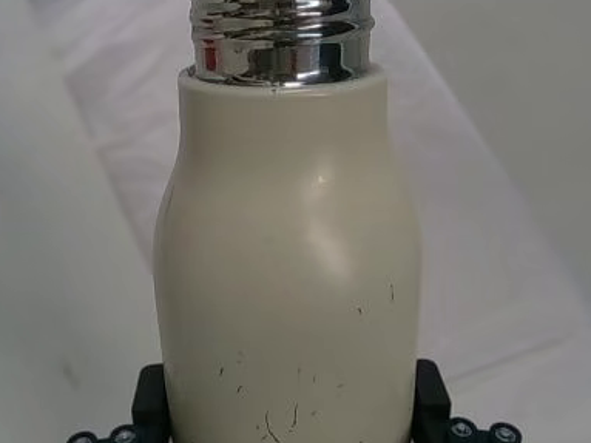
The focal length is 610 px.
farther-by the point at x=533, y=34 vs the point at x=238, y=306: 64.1 centimeters.
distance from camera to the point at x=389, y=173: 13.6 centimeters.
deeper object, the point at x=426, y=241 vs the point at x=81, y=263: The point at x=426, y=241.
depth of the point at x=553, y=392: 49.9 centimeters.
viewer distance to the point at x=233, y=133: 12.2 centimeters.
